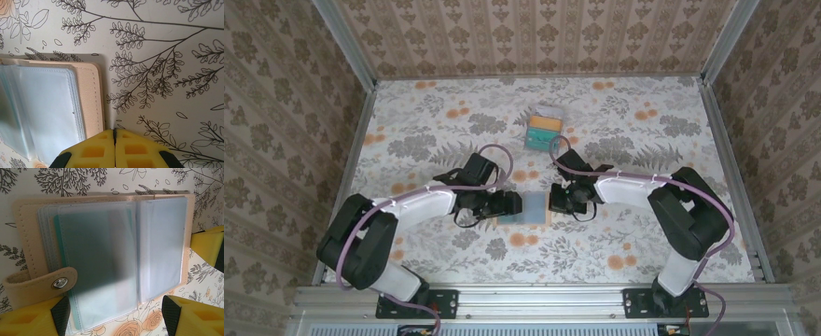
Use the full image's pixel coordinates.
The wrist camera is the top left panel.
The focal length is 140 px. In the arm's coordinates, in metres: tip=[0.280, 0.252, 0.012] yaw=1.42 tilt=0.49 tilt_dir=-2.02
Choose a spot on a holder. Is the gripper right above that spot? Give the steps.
Holder: at (90, 98)
Going straight down, the gripper lands at: (115, 135)
Gap right in the picture ≈ -0.013 m
Gap up in the picture ≈ 0.027 m
Picture right, in the arm's axes = (cos(yaw), sin(yaw)) = (cos(1.42), sin(1.42)) = (0.150, 0.989)
Picture up, in the arm's axes = (-sin(yaw), cos(yaw)) = (-0.989, 0.150)
Move = gap right · picture right + gap up · picture up = -0.013 · (0.150, 0.989) + 0.027 · (-0.989, 0.150) = (-0.029, -0.009) m
New position = tip + move = (0.280, 0.252) + (-0.029, -0.009) = (0.251, 0.243) m
Length of the move = √((-0.029)² + (-0.009)²) = 0.030 m
Lined up (within 0.02 m)? 0.030 ≥ 0.02, so no
